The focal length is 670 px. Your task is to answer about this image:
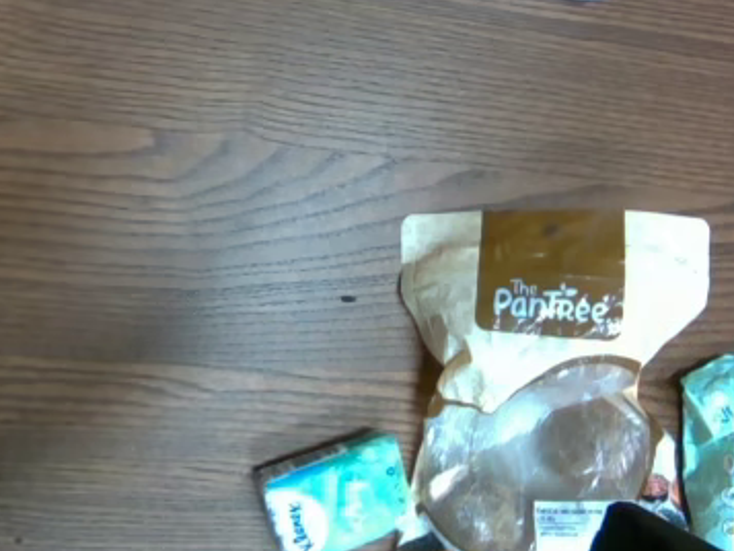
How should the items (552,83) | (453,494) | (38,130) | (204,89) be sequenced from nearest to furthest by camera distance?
1. (38,130)
2. (204,89)
3. (453,494)
4. (552,83)

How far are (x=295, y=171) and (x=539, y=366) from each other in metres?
0.162

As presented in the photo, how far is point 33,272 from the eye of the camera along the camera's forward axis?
322 mm

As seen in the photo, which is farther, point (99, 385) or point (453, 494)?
point (453, 494)

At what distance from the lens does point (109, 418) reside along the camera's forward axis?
13.23 inches

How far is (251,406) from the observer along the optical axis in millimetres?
360

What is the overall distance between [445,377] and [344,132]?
0.469 ft

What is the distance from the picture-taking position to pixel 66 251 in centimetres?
32.7

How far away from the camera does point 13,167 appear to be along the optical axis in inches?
12.51

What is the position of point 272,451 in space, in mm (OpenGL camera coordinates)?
(-53, -97, -364)

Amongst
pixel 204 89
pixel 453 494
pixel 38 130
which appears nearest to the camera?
pixel 38 130

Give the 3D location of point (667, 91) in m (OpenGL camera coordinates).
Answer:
(0.178, 0.111, -0.435)

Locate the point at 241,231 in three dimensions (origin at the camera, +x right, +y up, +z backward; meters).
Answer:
(-0.068, 0.024, -0.355)

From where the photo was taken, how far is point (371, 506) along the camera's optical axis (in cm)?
35.4

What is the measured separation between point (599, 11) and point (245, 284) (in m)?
0.264

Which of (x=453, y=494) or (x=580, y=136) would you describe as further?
(x=580, y=136)

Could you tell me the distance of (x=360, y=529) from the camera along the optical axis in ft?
1.157

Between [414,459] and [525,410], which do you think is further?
[414,459]

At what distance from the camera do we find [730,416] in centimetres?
42.6

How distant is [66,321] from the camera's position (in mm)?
328

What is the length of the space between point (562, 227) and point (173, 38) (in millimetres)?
225

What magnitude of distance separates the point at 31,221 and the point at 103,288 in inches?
1.97

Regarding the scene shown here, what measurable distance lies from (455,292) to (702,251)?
0.404 ft
